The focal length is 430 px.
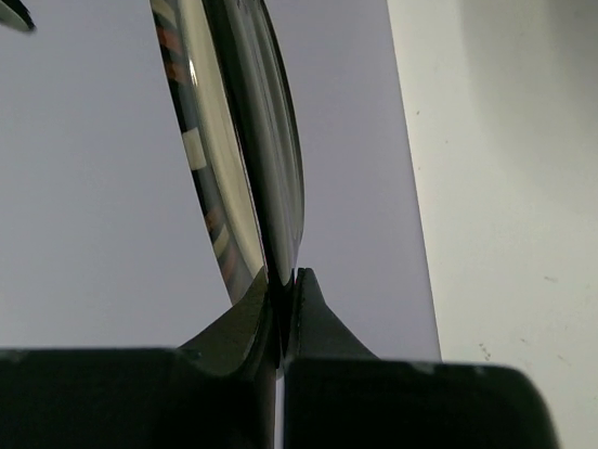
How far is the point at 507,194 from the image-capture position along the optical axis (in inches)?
14.40

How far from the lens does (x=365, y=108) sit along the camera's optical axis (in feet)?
2.030

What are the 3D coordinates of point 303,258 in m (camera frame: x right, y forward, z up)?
(0.008, 0.644, -0.052)

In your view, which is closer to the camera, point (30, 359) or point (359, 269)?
point (30, 359)

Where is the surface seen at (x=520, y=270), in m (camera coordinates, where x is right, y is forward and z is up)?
(0.195, 0.369, -0.041)

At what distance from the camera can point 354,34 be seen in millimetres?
607

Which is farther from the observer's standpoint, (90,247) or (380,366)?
(90,247)

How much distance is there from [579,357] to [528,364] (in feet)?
0.283

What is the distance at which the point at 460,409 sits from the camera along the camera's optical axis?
0.030 m

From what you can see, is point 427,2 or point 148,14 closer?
point 427,2

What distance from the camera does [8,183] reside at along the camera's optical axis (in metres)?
0.582

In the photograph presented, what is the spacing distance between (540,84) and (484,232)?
174 millimetres

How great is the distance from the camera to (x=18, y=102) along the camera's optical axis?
1.871 ft

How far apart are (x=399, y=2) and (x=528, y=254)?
1.247 ft

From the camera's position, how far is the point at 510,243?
377 mm

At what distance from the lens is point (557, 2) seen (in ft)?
0.852

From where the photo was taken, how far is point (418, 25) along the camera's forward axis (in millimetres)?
498

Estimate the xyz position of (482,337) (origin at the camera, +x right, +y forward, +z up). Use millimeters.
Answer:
(212, 484, -131)

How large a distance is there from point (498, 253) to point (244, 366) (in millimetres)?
391

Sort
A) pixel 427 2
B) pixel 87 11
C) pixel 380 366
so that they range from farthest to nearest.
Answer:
pixel 87 11 > pixel 427 2 > pixel 380 366

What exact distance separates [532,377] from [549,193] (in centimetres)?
18.4

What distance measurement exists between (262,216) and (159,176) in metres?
0.544

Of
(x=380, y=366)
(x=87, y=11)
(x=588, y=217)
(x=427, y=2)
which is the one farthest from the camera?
(x=87, y=11)
